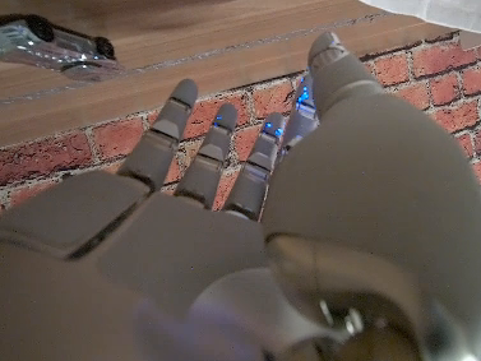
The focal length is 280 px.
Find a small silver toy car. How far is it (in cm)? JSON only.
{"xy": [23, 40], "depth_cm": 13.7}
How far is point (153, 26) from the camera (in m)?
0.19
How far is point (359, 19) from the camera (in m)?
0.31
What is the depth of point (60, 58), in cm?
15.9
